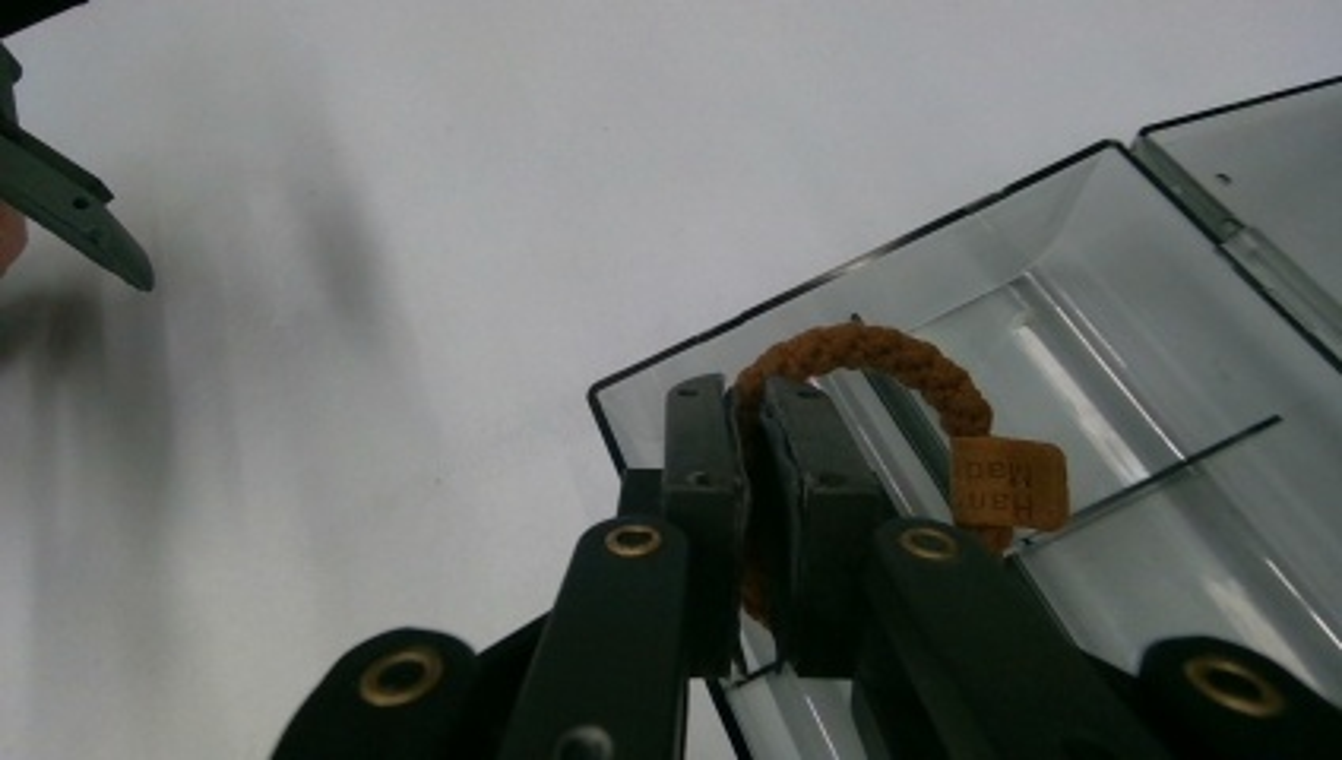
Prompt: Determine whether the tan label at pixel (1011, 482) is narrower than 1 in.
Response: yes

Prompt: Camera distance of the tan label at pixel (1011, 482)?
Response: around 0.08 m

